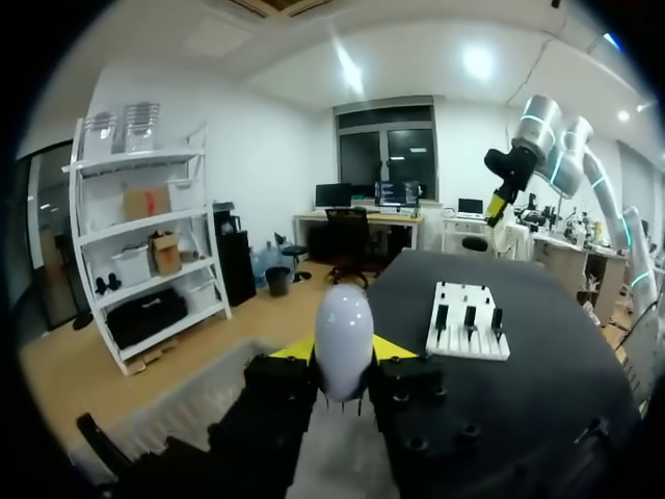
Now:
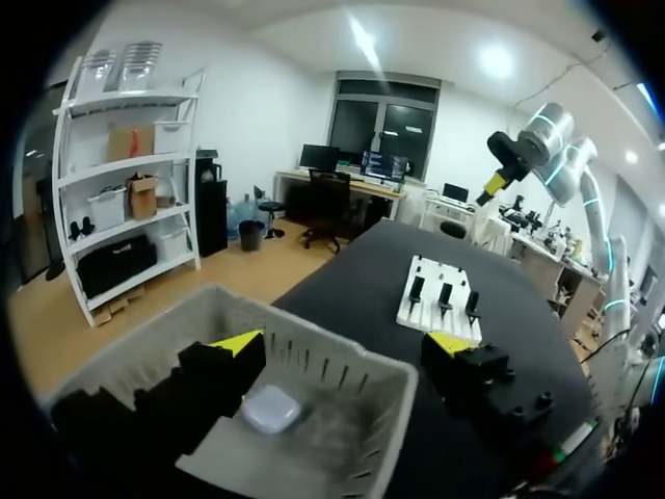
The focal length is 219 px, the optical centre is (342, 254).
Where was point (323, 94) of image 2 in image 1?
[325, 132]
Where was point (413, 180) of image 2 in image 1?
[427, 202]
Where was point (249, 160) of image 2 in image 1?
[266, 208]
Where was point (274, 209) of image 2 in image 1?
[298, 253]
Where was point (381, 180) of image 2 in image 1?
[397, 208]
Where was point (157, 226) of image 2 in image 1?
[184, 280]
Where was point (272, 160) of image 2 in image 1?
[288, 205]
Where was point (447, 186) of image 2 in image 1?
[461, 201]
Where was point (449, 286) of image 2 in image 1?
[472, 308]
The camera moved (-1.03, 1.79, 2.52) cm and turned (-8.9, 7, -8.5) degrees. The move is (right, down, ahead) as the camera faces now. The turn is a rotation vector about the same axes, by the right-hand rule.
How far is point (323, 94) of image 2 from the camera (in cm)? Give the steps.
Same point in image 1: (325, 132)
Lens distortion: too large to triangulate
Depth by eye ≈ 287.6 cm
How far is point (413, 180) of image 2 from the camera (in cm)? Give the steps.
Same point in image 1: (427, 202)
Lens distortion: too large to triangulate
Depth by eye ≈ 284.0 cm
